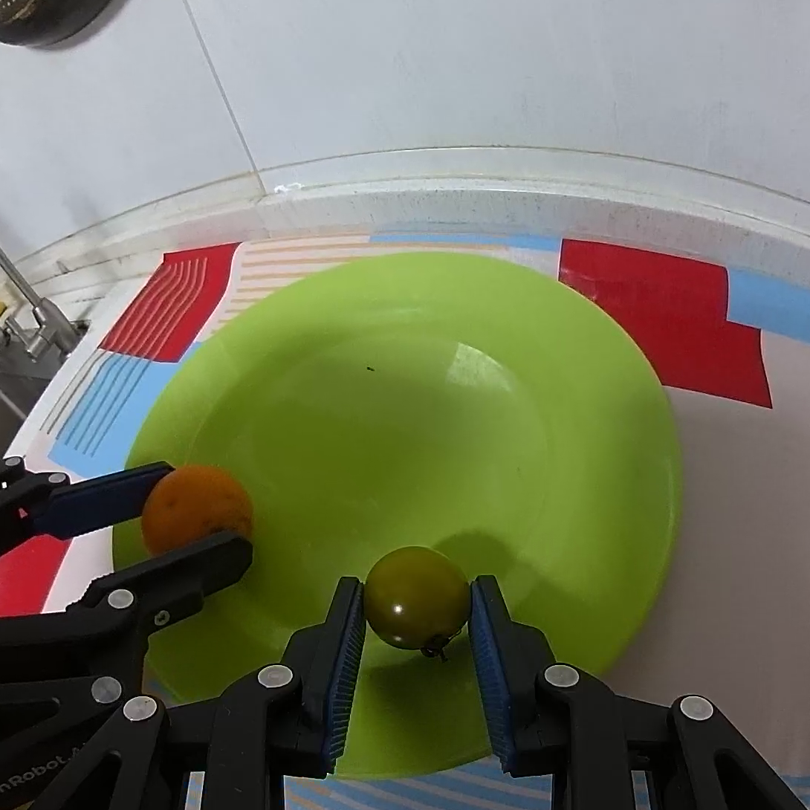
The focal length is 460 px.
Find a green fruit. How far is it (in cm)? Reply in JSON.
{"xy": [415, 594], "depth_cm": 10.7}
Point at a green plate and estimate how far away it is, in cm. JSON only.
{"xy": [461, 406], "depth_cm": 17.3}
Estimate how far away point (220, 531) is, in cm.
13.7
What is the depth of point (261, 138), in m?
0.212
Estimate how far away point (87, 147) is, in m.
0.224
